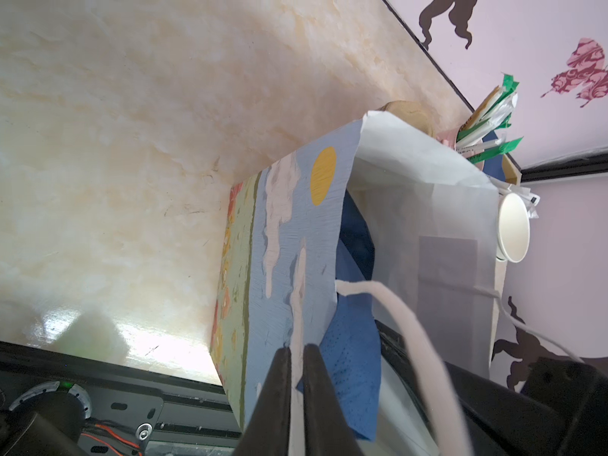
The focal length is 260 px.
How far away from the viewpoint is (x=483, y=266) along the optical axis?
0.175 m

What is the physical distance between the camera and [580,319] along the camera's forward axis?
669 mm

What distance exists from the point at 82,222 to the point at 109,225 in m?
0.024

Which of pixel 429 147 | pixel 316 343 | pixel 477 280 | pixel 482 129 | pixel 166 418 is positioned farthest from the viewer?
pixel 482 129

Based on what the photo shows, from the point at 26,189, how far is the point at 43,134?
56mm

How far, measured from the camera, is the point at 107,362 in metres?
0.280

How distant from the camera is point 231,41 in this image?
0.350 metres

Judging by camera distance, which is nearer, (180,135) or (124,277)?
(124,277)

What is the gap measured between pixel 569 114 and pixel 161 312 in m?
0.995

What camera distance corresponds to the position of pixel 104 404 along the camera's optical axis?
266mm

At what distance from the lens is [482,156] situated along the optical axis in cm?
38.8

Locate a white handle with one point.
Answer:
[400, 315]

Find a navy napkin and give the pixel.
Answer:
[353,355]

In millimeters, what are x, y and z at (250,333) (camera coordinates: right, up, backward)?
(-37, -68, -177)

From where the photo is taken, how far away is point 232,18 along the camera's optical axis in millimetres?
350

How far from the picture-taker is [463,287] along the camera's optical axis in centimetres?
18.1

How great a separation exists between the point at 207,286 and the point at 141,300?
0.075 m

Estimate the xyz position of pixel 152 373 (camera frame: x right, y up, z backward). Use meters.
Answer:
(-0.181, -0.162, -0.303)

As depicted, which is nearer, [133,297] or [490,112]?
[133,297]
